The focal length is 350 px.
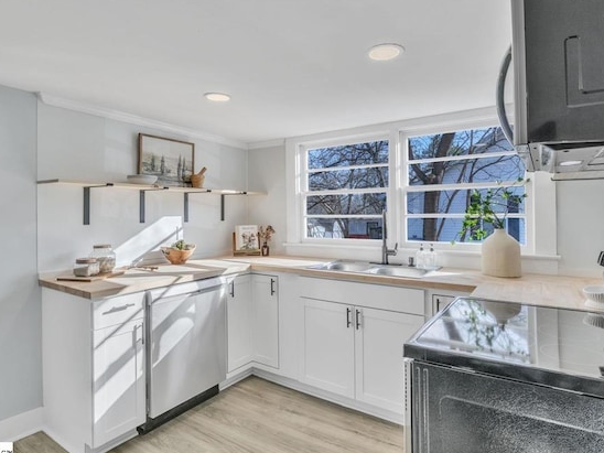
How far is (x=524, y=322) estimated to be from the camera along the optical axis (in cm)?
124

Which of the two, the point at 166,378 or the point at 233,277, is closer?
the point at 166,378

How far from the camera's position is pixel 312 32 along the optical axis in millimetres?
1542

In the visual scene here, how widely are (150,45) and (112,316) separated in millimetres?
1457

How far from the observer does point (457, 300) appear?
1555mm

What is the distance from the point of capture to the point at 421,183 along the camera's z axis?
9.84 ft

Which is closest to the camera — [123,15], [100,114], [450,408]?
[450,408]

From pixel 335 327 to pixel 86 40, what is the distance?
2.17m

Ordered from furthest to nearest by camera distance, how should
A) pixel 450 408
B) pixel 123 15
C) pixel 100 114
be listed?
pixel 100 114, pixel 123 15, pixel 450 408

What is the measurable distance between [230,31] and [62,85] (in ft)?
4.19

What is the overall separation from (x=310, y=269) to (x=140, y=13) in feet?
5.97

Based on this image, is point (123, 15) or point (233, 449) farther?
point (233, 449)

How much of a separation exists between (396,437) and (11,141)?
296 cm

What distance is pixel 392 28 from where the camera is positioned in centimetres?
151

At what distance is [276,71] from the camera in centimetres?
193

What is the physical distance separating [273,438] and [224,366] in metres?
0.72

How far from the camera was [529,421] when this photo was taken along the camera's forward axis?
0.90 metres

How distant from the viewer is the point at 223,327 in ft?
8.90

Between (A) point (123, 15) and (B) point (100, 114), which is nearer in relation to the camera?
(A) point (123, 15)

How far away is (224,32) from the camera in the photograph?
5.03 ft

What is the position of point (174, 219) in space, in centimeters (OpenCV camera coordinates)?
(-112, -6, 312)

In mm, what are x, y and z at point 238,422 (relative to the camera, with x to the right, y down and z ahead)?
(-416, 1287, 2320)

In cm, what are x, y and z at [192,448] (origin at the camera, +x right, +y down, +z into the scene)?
(-64, 129, 206)
